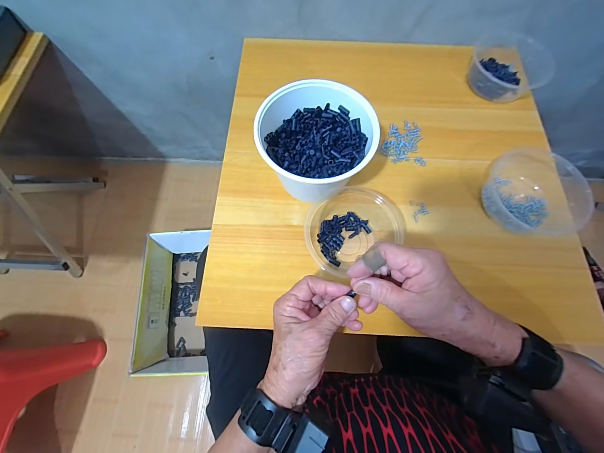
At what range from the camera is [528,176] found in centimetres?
44.7

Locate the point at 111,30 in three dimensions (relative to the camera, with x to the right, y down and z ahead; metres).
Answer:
(-0.427, -0.441, 0.578)

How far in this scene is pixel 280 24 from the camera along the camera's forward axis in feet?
1.795

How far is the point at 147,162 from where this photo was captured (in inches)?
42.82

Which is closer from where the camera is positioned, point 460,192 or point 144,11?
point 460,192

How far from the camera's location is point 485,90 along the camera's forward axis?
52.2cm

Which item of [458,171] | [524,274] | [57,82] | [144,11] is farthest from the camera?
[57,82]

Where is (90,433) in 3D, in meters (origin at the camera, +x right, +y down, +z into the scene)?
(-0.619, 0.605, 0.753)

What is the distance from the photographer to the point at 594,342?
1.228 feet

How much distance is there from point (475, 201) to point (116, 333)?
3.517 ft

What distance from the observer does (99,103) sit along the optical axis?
0.782 meters

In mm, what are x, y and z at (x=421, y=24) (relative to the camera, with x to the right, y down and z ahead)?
(248, -419, 533)

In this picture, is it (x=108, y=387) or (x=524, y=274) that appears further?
(x=108, y=387)

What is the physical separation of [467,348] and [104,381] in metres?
1.014

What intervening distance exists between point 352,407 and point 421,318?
17.4 cm

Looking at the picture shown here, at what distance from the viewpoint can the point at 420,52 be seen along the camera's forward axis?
0.541m

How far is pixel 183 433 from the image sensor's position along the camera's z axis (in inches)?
29.83

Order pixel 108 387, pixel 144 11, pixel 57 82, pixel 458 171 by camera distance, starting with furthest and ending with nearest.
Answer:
1. pixel 108 387
2. pixel 57 82
3. pixel 144 11
4. pixel 458 171

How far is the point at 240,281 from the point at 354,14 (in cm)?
55.5

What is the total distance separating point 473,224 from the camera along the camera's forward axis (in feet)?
1.421

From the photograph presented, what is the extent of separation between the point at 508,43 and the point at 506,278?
0.506 meters

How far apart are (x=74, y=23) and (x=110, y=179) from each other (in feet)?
1.990

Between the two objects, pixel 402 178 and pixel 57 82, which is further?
pixel 57 82
